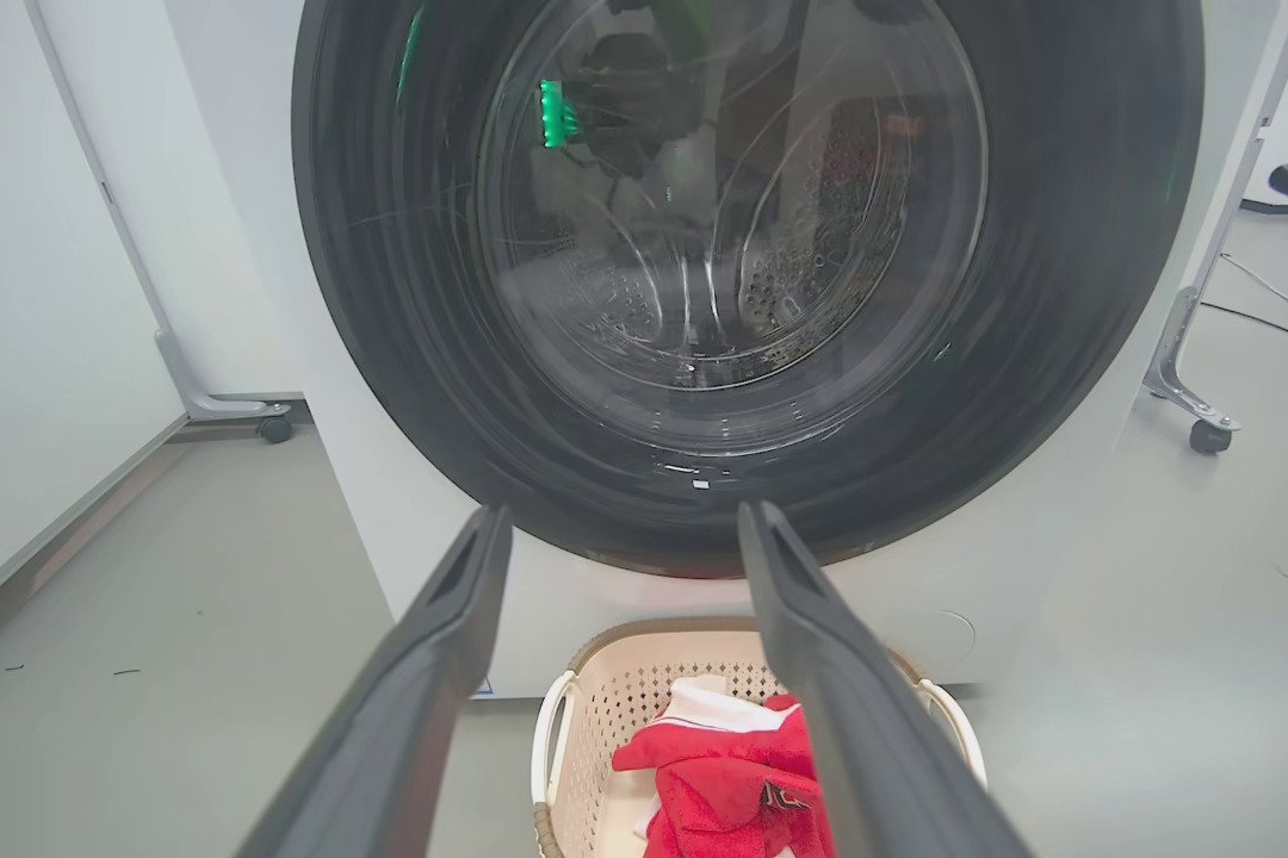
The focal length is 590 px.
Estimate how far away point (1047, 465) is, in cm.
41.3
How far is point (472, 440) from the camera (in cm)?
38.4
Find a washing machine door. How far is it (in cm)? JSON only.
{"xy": [413, 359], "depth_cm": 36.2}
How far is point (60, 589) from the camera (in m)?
0.774
